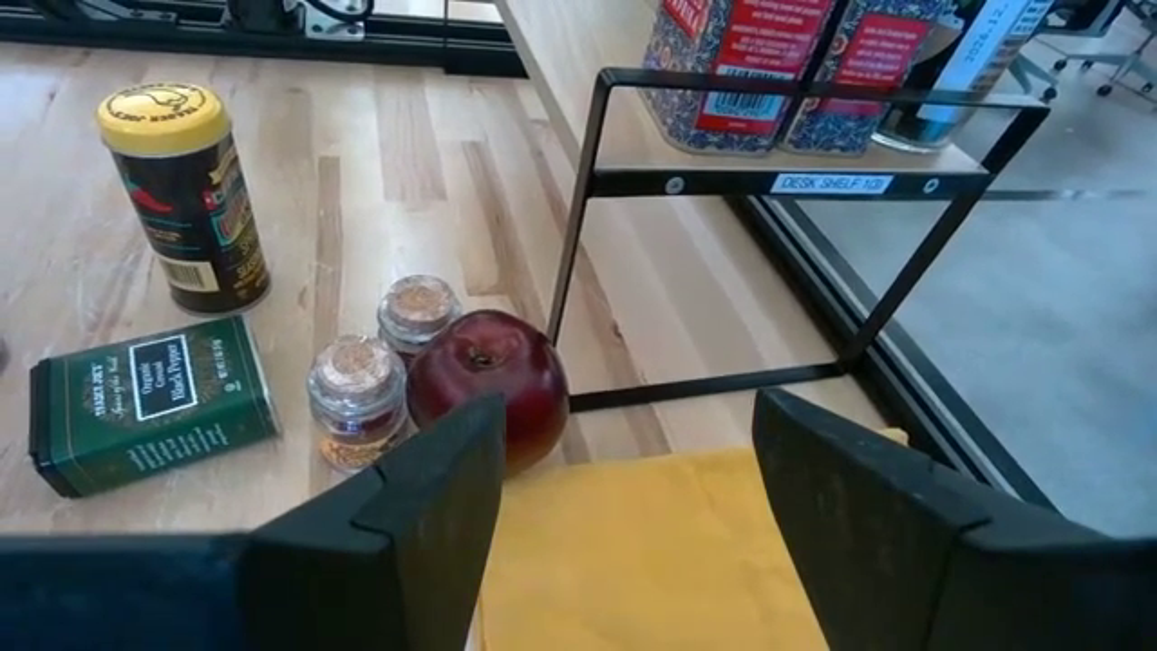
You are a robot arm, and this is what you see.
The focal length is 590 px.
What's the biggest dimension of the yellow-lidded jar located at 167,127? Maybe 114 millimeters.
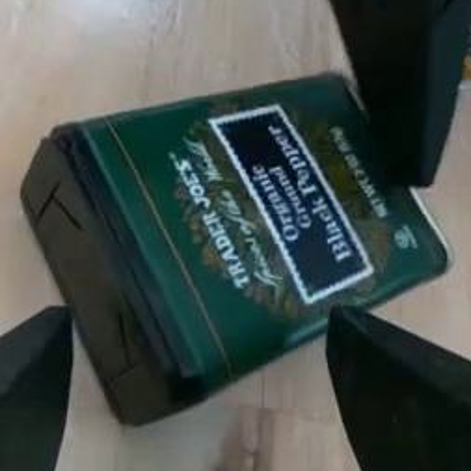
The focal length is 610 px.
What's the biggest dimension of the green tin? Maybe 78 millimeters.
